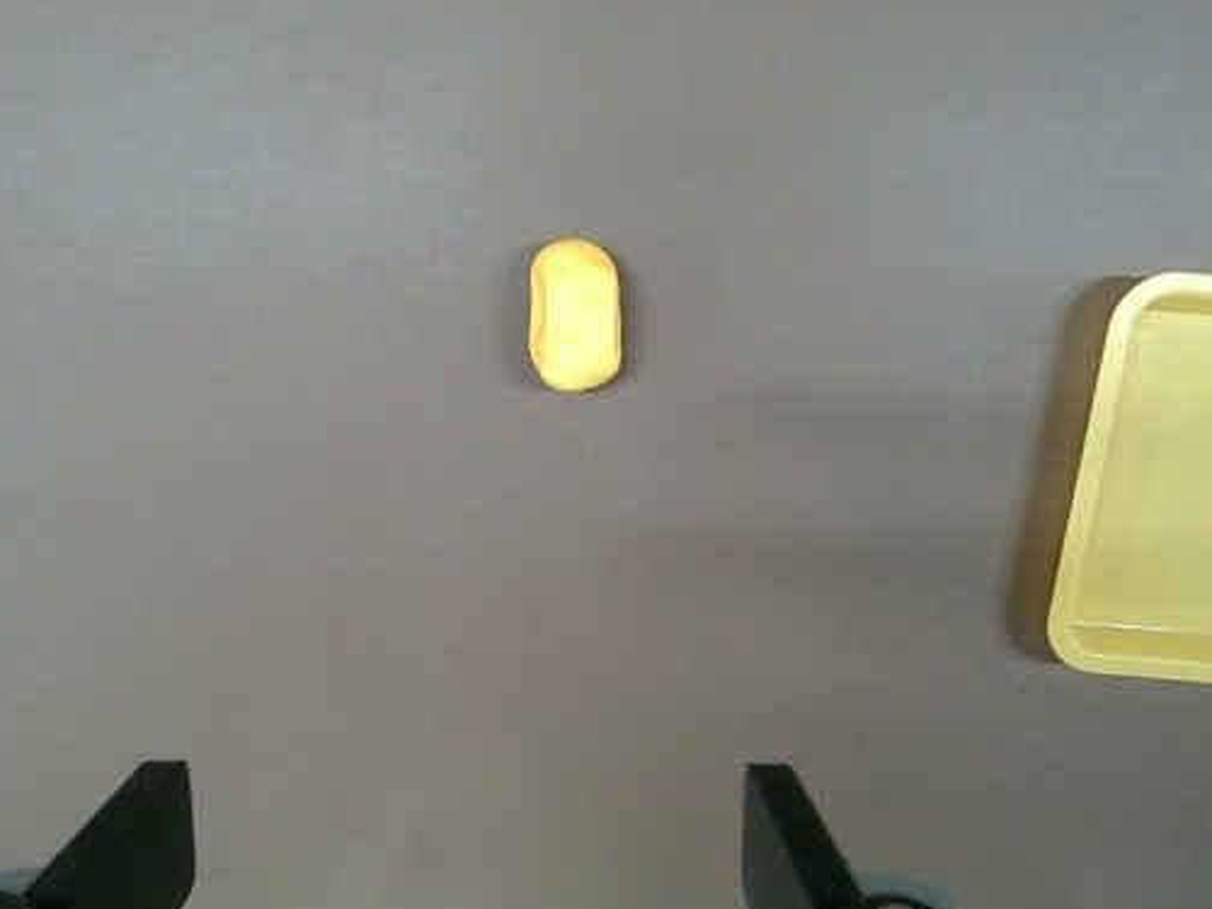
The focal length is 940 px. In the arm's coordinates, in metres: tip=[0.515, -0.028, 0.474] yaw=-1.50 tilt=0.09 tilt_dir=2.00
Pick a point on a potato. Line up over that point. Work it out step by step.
Potato: pixel (578, 318)
Spot straight below the gripper: (573, 477)
Gap right in the image ≈ 0.007 m
Gap up in the image ≈ 0.104 m
Image right, in the arm's axes = (cos(yaw), sin(yaw)) = (cos(-1.50), sin(-1.50)) = (0.071, -0.997)
Image up, in the arm's axes = (-sin(yaw), cos(yaw)) = (0.997, 0.071)
Move = gap right * image right + gap up * image up = 0.007 * (0.071, -0.997) + 0.104 * (0.997, 0.071) = (0.104, 0.000) m
New position = tip + move = (0.515, -0.028) + (0.104, 0.000) = (0.619, -0.028) m
Distance to move = sqrt(0.104^2 + 0.000^2) = 0.104 m
Lined up before moving (within 0.02 m)? 0.104 >= 0.02, so no
